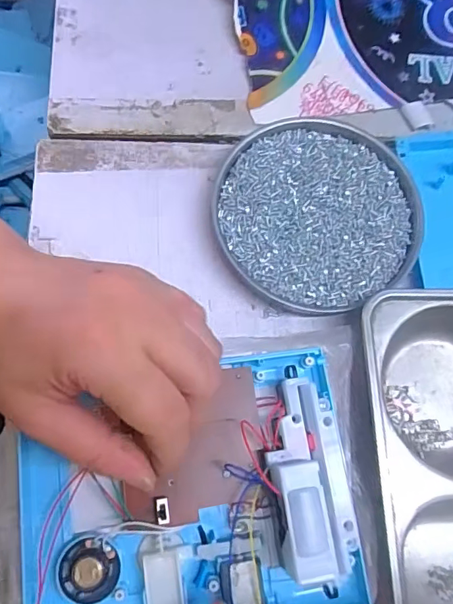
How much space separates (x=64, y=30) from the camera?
36.4 cm

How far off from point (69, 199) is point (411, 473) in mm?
277

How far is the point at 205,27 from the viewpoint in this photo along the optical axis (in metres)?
0.37

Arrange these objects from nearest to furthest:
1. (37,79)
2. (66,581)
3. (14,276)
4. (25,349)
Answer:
1. (25,349)
2. (14,276)
3. (66,581)
4. (37,79)

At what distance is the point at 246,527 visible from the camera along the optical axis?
0.25 metres

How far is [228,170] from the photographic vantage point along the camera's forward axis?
1.065 ft

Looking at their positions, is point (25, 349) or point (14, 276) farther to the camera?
point (14, 276)

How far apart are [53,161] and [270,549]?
0.927ft

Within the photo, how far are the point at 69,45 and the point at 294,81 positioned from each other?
173 mm

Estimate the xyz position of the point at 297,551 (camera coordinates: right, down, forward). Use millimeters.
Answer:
(32, 111, 215)

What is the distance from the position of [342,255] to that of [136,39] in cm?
23.5

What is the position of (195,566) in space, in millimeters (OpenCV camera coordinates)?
(-16, 132, 240)

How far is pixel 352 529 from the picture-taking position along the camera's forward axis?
23.4 centimetres

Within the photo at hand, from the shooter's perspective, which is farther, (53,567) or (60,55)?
(60,55)

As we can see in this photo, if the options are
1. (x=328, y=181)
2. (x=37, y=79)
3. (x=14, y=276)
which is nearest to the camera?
(x=14, y=276)

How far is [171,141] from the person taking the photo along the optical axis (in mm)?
348

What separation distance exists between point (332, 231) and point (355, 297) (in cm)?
5.0

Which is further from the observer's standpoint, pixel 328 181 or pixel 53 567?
pixel 328 181

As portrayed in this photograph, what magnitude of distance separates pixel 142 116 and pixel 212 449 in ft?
0.78

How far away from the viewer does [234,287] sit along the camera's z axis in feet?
1.05

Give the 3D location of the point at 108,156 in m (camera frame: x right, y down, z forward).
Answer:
(-0.084, -0.103, 0.341)

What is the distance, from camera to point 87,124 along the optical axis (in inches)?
13.49

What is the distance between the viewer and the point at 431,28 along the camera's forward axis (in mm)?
372
